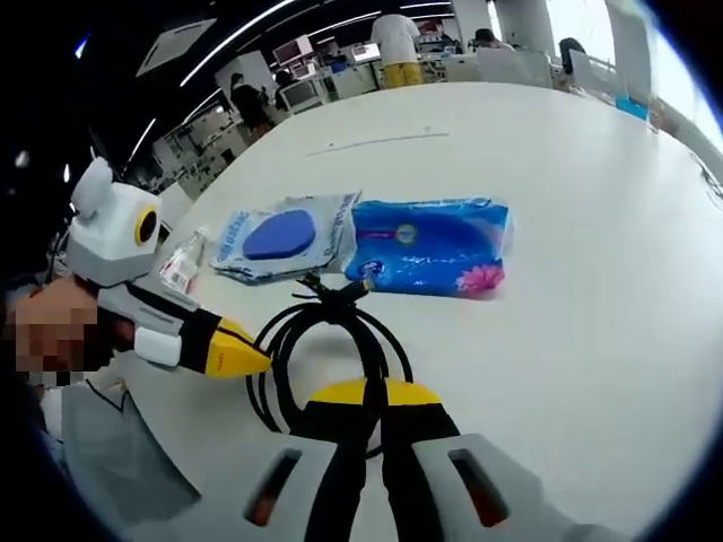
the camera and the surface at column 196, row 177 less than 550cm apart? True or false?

true

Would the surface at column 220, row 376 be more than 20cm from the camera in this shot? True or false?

false

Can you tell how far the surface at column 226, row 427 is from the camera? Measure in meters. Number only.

0.154

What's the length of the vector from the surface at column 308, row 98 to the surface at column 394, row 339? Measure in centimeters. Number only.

310.2

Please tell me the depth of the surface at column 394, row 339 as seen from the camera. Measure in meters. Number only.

0.150

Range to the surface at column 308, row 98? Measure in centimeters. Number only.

222.7

